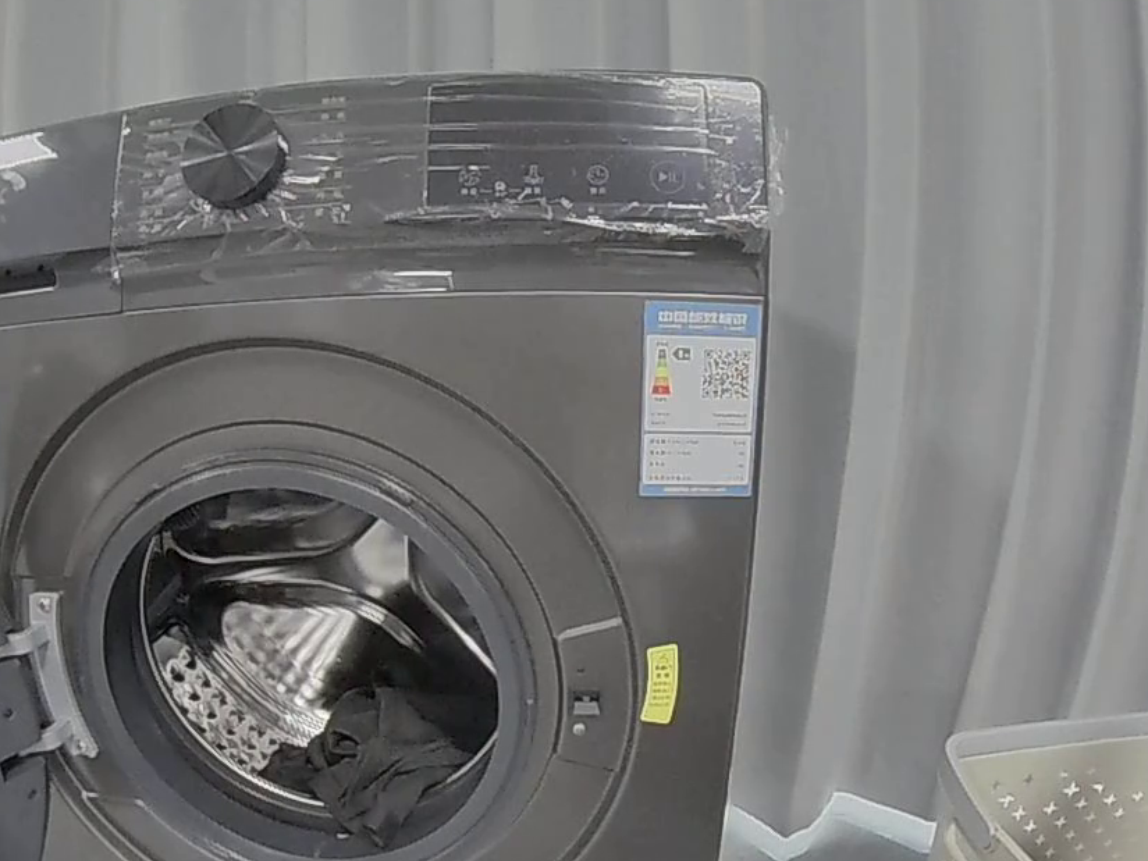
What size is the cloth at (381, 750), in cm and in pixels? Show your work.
Real span: about 11.7 cm
Opposite edges: (328, 809), (420, 710)
Apparent span = sqrt((420 - 328)^2 + (809 - 710)^2) = 135 px
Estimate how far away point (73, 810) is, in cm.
49.1
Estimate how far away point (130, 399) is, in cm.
41.3
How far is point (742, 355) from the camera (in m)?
0.39
